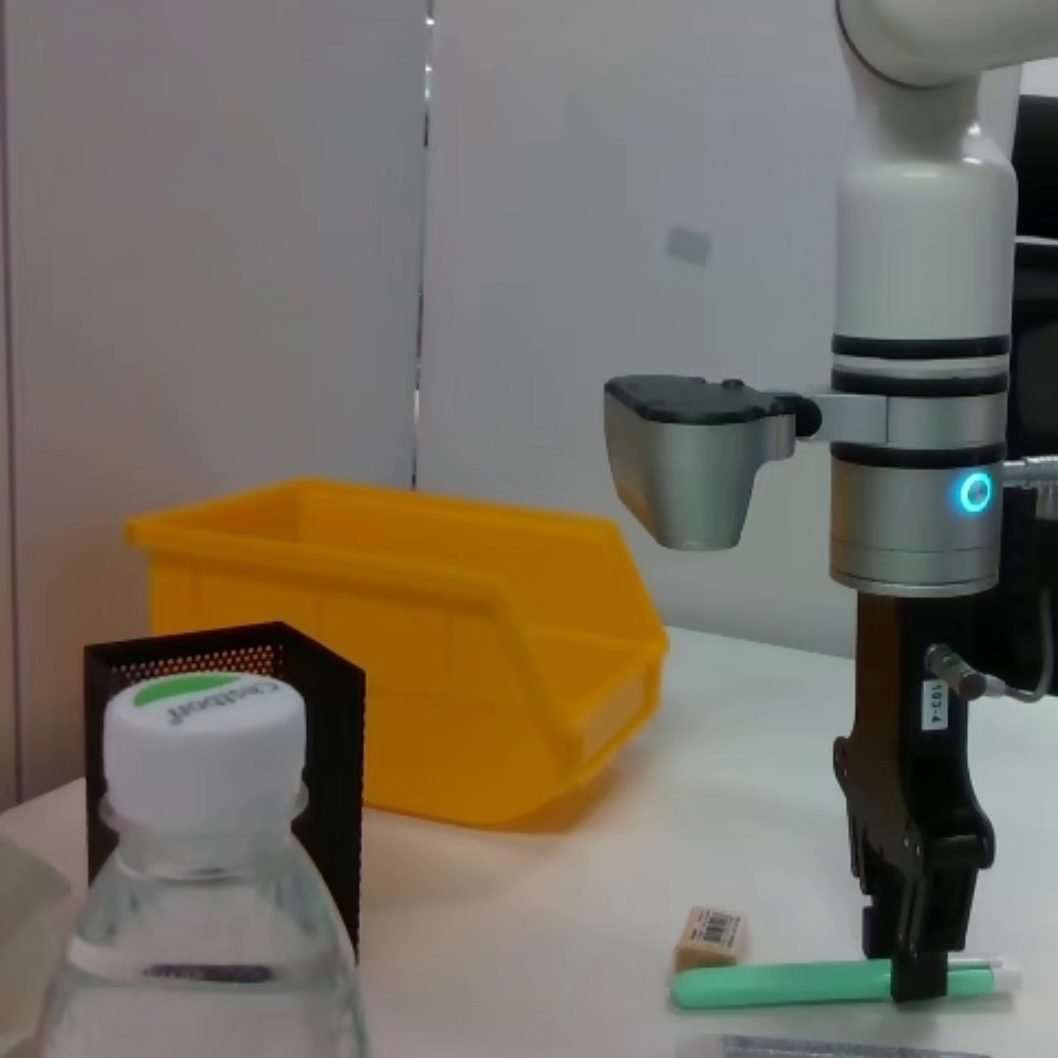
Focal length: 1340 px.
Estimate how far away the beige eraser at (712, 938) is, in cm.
48.0
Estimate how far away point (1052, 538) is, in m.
1.87
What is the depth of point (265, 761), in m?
0.22
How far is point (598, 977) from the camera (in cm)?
48.3
